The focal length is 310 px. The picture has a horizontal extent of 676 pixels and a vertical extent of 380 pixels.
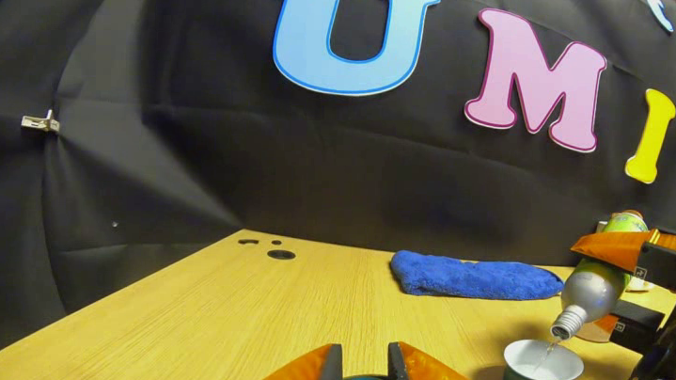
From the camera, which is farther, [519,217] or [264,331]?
[519,217]

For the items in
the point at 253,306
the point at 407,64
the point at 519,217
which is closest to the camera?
the point at 253,306

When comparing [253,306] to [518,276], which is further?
[518,276]

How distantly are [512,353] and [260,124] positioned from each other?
1.947 feet

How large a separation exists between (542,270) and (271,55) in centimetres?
74.6

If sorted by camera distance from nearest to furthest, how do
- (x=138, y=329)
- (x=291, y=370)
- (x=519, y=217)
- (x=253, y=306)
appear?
1. (x=291, y=370)
2. (x=138, y=329)
3. (x=253, y=306)
4. (x=519, y=217)

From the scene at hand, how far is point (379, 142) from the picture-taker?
587mm

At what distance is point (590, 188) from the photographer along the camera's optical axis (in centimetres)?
55.0

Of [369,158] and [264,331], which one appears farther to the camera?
[369,158]

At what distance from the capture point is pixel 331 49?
0.531 metres

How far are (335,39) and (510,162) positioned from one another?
0.464m

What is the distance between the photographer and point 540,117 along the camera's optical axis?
1.735ft

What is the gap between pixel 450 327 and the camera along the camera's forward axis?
0.322 m

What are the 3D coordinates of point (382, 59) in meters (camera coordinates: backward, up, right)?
(-0.532, 0.289, 0.080)

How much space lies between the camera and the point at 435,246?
25.01 inches

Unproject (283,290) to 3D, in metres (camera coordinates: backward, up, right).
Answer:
(-0.389, -0.155, -0.077)

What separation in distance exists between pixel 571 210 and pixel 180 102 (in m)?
0.940

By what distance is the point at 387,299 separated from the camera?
1.323ft

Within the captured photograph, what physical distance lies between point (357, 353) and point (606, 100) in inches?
32.44

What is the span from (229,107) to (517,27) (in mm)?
654

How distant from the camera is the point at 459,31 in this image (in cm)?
51.3

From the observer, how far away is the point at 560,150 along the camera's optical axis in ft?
1.782

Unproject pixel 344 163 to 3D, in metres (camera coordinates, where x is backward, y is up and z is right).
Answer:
(-0.607, 0.062, 0.013)
